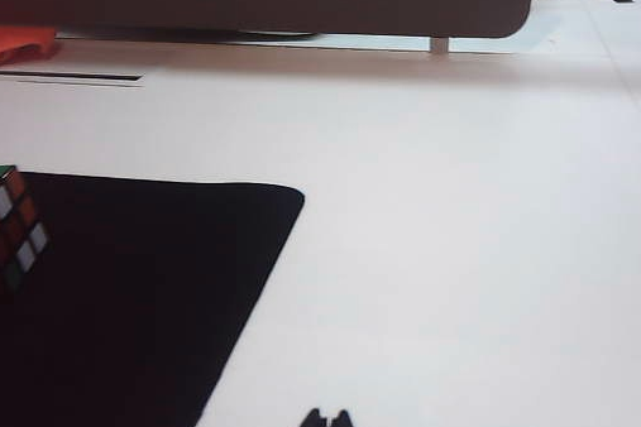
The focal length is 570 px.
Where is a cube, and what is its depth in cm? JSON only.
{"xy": [12, 239], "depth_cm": 33.1}
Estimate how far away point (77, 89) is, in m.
0.613
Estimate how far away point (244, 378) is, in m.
0.282
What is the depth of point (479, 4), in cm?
65.4
